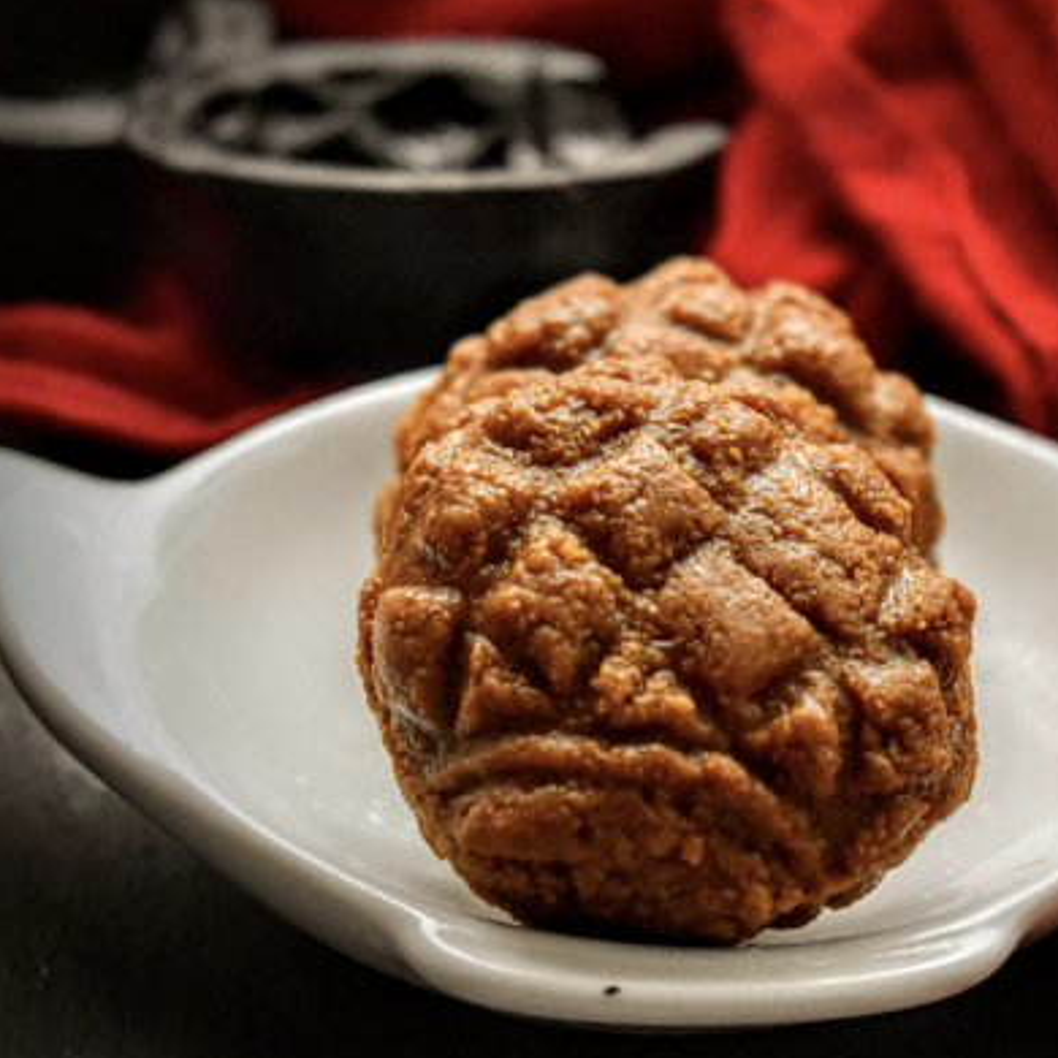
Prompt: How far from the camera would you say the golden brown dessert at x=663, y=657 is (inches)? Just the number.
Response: 7.0

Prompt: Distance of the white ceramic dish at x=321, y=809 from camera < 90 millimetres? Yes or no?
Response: No.

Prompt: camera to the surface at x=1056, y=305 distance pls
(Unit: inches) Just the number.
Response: 9.8

